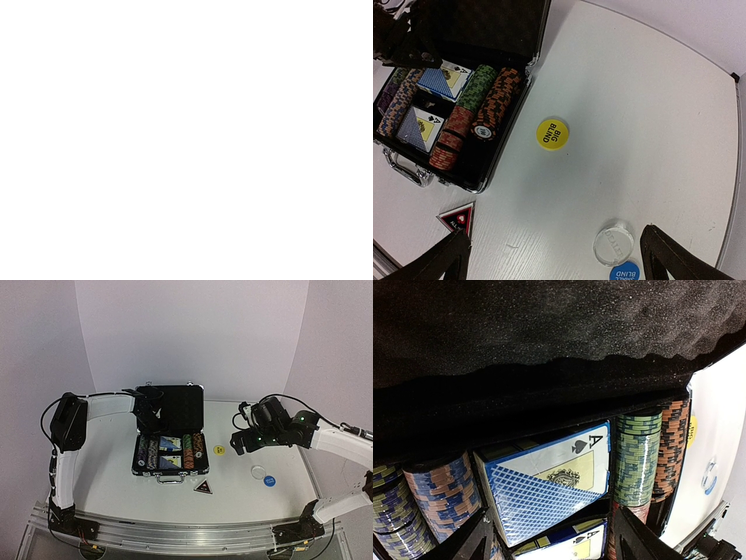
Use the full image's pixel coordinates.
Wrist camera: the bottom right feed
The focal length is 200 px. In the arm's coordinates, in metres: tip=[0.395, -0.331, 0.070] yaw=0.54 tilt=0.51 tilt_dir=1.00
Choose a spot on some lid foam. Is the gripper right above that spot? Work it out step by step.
Lid foam: at (548, 321)
Going straight down, the gripper lands at: (532, 490)
Offset right in the image ≈ -0.003 m
Offset up in the image ≈ 0.092 m
Image right, in the arm's axes = (cos(yaw), sin(yaw)) = (cos(0.54), sin(0.54)) = (0.858, 0.514)
Image up, in the arm's axes = (-sin(yaw), cos(yaw)) = (-0.514, 0.858)
Move = offset right · image right + offset up · image up = -0.003 · (0.858, 0.514) + 0.092 · (-0.514, 0.858) = (-0.050, 0.077) m
New position = tip + move = (0.395, -0.331) + (-0.050, 0.077) = (0.345, -0.254) m
Distance to move = √((-0.050)² + 0.077²) = 0.092 m
Lined up (within 0.02 m)? 0.092 ≥ 0.02, so no
